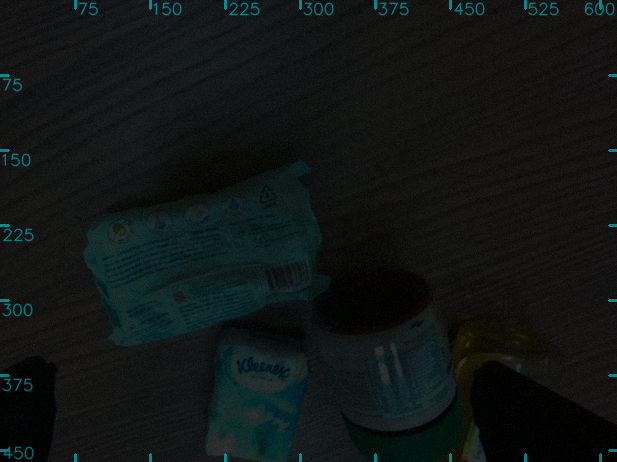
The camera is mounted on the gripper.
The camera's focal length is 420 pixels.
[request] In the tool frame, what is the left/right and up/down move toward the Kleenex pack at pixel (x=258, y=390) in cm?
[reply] Left 0.9cm; down 10.9cm.
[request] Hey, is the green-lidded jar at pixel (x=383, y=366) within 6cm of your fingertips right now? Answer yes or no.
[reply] No.
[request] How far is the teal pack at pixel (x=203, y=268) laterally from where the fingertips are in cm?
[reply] Left 3.7cm.
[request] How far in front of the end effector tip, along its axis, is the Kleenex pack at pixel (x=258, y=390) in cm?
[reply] Approximately 10.3cm.
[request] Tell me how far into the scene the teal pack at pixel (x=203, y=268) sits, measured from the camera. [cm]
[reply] Approximately 21.8cm.
